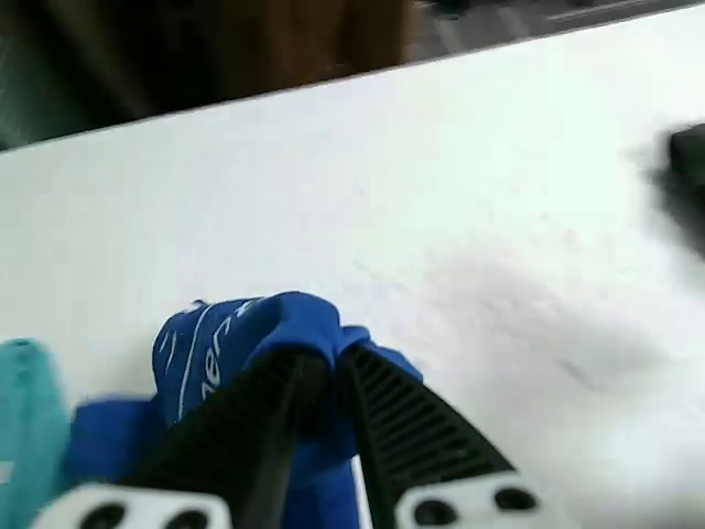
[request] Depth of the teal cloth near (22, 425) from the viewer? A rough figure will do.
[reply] 325 mm.
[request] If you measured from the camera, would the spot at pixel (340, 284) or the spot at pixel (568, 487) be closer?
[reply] The spot at pixel (568, 487).
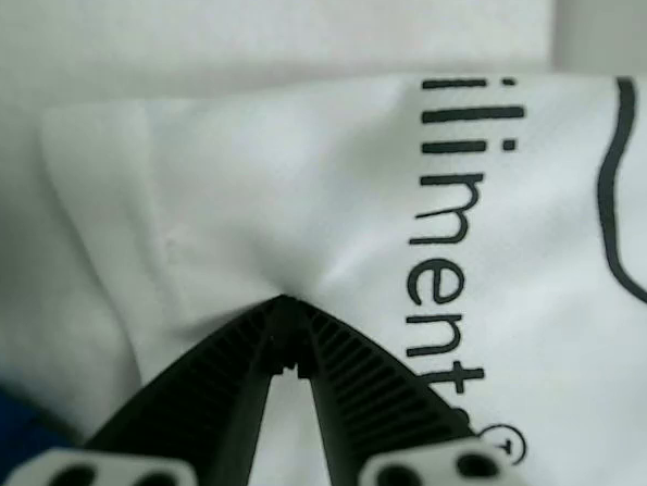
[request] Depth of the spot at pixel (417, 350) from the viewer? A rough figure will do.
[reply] 160 mm.
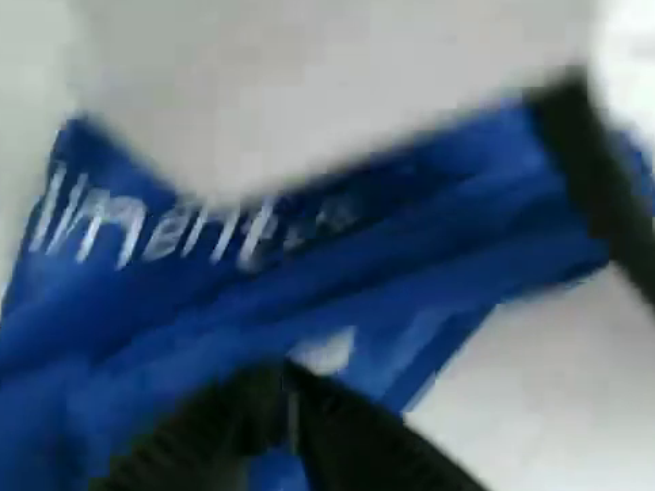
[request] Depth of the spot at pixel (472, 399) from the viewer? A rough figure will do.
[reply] 184 mm.
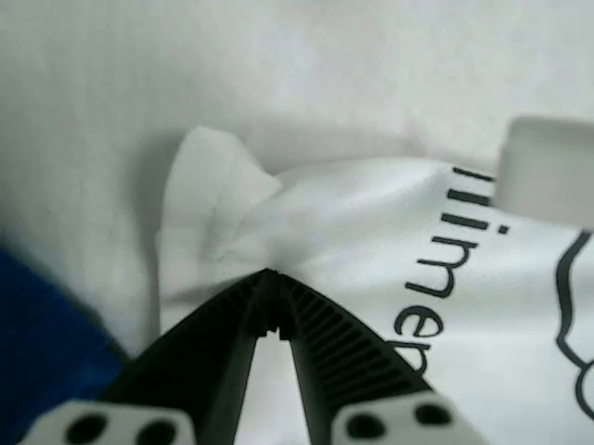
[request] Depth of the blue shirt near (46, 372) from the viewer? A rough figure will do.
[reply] 126 mm.
